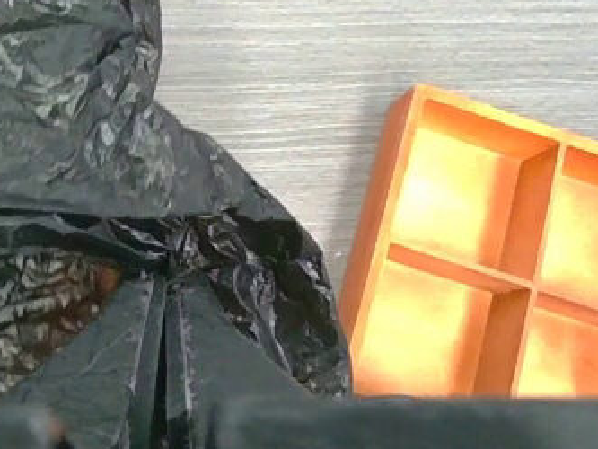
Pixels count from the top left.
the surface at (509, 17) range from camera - 51 centimetres.
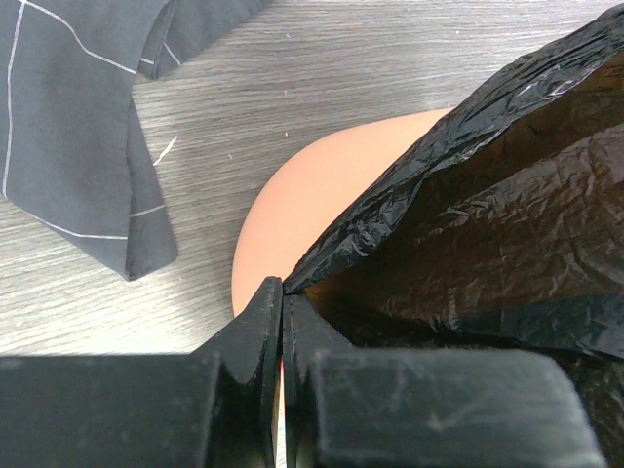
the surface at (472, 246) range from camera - 15 centimetres.
